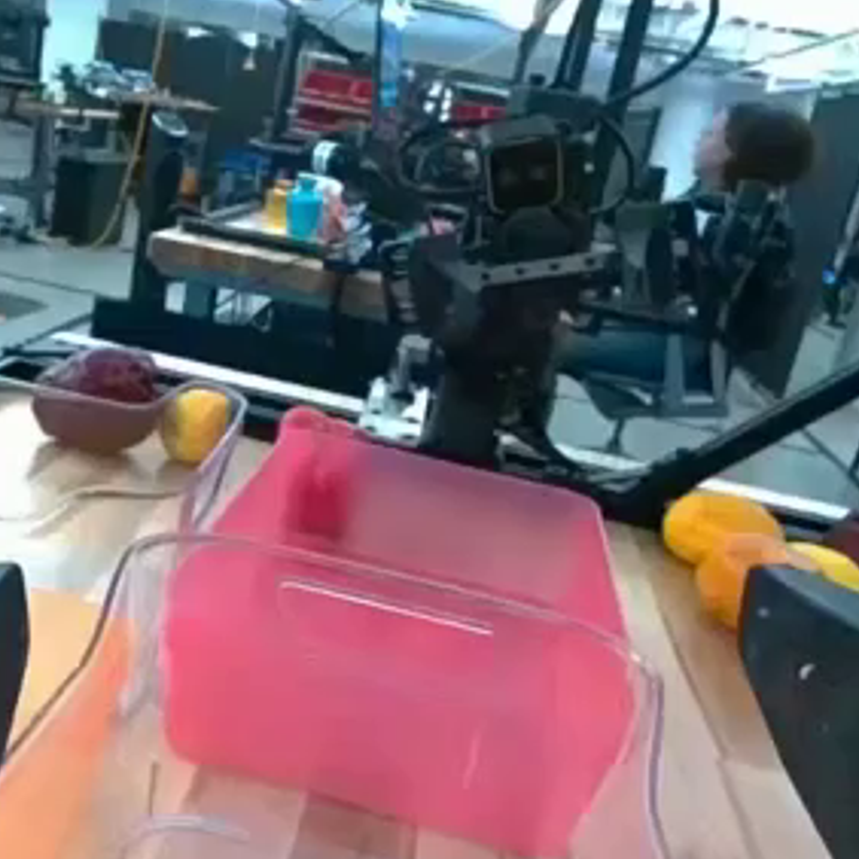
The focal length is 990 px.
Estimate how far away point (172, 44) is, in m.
5.049
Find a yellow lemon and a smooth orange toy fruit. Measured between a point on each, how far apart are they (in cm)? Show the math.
Yellow lemon: at (199, 406), depth ≈ 68.7 cm
Smooth orange toy fruit: at (708, 516), depth ≈ 67.7 cm
Difference across the image ≈ 35.9 cm
Depth difference = 68.7 - 67.7 = 1.0 cm
Straight-line distance = √(difference across the image² + depth difference²) = √(35.9² + 1.0²) = 35.9 cm
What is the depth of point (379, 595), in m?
0.334
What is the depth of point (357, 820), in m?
0.373
